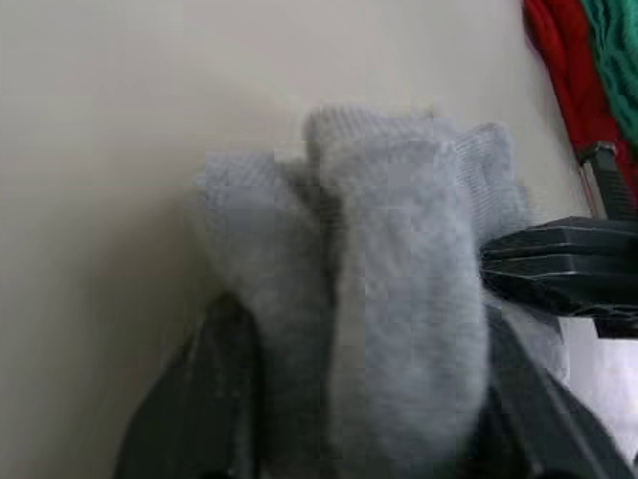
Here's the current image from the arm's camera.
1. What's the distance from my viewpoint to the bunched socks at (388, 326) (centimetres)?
Depth: 6.3 cm.
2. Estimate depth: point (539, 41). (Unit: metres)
It's 0.339 m away.
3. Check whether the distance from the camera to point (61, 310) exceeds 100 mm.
Nope
